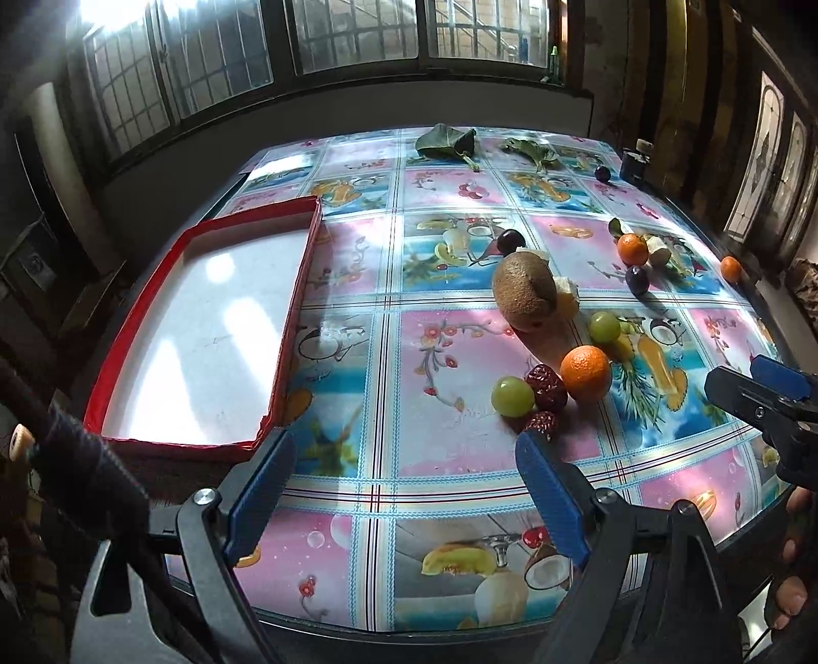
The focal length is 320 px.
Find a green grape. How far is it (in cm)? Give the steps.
Pixel: (512, 395)
Endpoints: (512, 376), (512, 417)
Span in pixels = 417 - 376 = 41 px
Real span ~ 2.3 cm
Distance = focal length * real span / span in pixels = 320 * 2.3 / 41 = 18.0 cm
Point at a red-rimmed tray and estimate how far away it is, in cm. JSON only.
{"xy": [191, 381], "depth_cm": 21.1}
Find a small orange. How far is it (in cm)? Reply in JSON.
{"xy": [586, 367], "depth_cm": 16.3}
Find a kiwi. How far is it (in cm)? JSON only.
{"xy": [524, 286], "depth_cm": 19.6}
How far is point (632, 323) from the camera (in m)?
0.221
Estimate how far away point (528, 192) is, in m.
0.368
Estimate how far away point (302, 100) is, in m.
0.984
